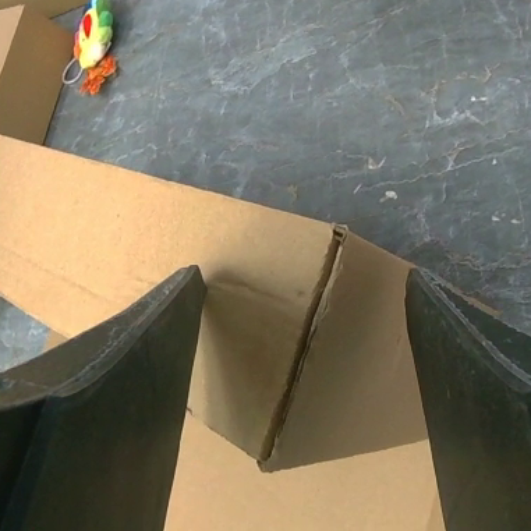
Input: Give me the side offset to the flower toy at x=92, y=56, measured from the fingertips.
1) left: 201 mm
2) right: 201 mm
Output: 1) left: 201 mm
Input: Advance the TCP 570 mm along its approach direction: would it remain short of the flower toy at x=92, y=56?
1) Yes
2) No
Output: 2) No
